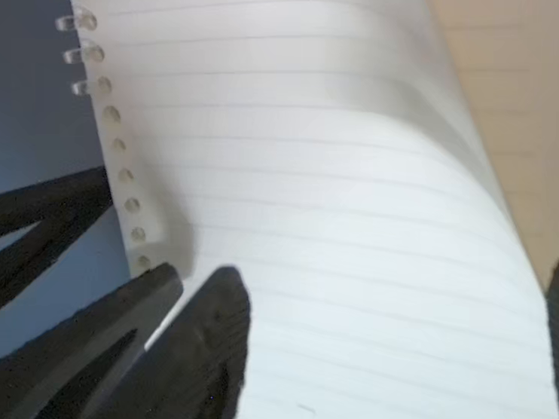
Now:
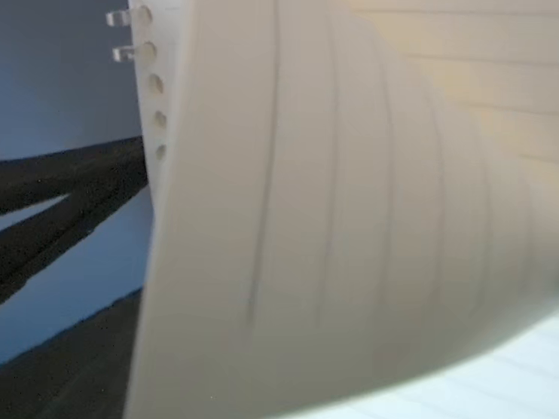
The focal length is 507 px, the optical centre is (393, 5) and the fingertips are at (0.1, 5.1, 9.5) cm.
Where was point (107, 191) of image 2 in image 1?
[67, 221]
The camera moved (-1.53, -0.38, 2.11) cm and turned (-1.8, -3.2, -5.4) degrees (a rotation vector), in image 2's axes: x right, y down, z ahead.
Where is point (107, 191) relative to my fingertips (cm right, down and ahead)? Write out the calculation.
Match in image 1: (67, 221)
Lens distortion: small, but non-square pixels can throw off triangulation
Depth ≈ 15.0 cm
Right of the camera ≈ -8.5 cm
Down from the camera ≈ 5.1 cm
Offset = (right, down, depth) - fingertips = (-8.5, 5.1, 15.0) - (0.1, 5.1, 9.5) = (-8.6, 0.0, 5.5) cm
Would closing now pinch that exact spot? no
